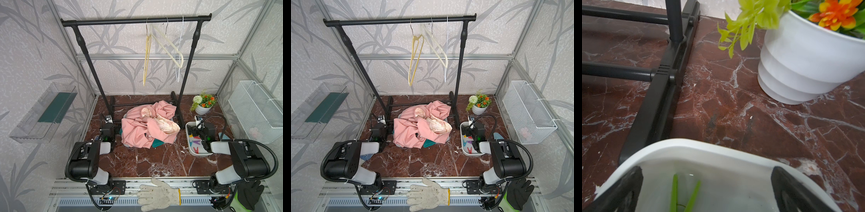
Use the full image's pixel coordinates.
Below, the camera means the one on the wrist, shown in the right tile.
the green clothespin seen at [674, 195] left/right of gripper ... left
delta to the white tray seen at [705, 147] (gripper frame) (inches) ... left 0.0; up 0.3; forward 0.5
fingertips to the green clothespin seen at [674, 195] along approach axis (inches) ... 0.4
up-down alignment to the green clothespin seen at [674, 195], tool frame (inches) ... down 1.9
